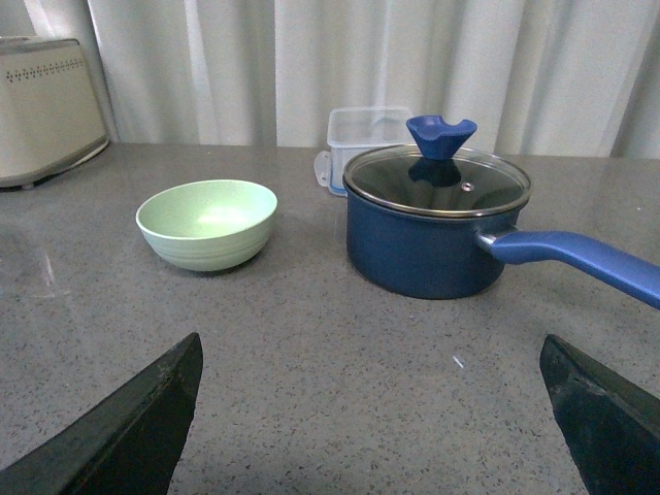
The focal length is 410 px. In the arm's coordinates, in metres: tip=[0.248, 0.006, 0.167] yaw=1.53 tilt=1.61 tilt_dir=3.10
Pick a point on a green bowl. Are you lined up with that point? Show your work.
Green bowl: at (207, 226)
Going straight down, the gripper lands: below the image
Offset right in the image ≈ -0.149 m
Offset up in the image ≈ 0.333 m
Image right, in the arm's axes = (cos(yaw), sin(yaw)) = (cos(1.53), sin(1.53)) = (0.041, 0.999)
Image up, in the arm's axes = (-sin(yaw), cos(yaw)) = (-0.999, 0.041)
Move = offset right · image right + offset up · image up = -0.149 · (0.041, 0.999) + 0.333 · (-0.999, 0.041) = (-0.339, -0.135) m
Target = tip + move = (0.248, 0.006) + (-0.339, -0.135) = (-0.091, -0.129) m
Distance to move = √((-0.339)² + (-0.135)²) = 0.365 m
Lined up (within 0.02 m)? 0.365 ≥ 0.02, so no
